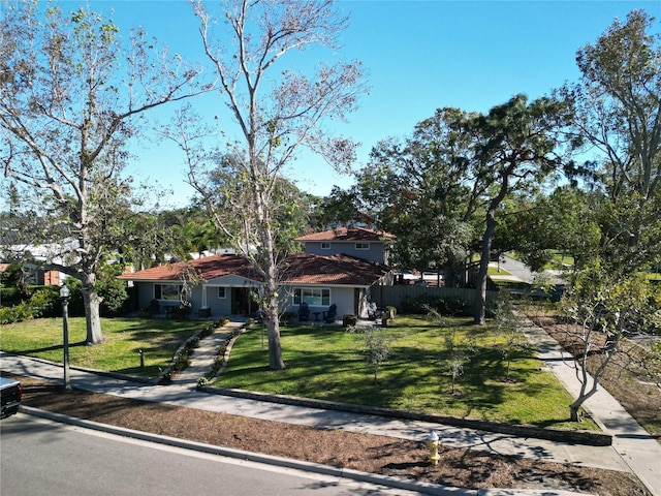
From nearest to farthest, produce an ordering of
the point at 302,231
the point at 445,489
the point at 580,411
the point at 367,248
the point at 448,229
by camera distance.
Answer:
1. the point at 445,489
2. the point at 580,411
3. the point at 448,229
4. the point at 367,248
5. the point at 302,231

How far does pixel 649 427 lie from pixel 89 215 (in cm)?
2087

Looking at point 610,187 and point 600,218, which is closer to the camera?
point 600,218

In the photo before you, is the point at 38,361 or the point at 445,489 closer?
the point at 445,489

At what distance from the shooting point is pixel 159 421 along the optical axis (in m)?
11.7

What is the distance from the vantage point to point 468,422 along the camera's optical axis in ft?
37.4

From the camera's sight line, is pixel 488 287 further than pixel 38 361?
Yes

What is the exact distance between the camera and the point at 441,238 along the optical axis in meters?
27.9

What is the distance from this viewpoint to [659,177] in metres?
18.7

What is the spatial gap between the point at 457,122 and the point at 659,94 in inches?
402

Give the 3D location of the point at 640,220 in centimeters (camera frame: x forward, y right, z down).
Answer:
(1558, 1083, -95)

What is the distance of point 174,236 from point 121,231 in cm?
270

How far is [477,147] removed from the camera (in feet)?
75.2

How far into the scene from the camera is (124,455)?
10000mm

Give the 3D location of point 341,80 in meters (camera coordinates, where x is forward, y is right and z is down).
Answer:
(15.70, 0.38, -5.90)

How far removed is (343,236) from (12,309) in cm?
2161

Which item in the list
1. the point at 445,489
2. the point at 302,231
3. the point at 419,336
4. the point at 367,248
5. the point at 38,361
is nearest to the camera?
the point at 445,489

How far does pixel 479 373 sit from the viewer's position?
15555 millimetres

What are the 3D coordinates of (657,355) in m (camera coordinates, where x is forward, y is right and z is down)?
(9.54, 6.98, 2.31)

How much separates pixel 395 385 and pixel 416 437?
334cm

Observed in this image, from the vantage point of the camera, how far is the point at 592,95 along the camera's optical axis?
21.4 metres

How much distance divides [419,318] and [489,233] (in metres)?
6.46

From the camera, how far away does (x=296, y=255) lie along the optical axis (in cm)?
3025
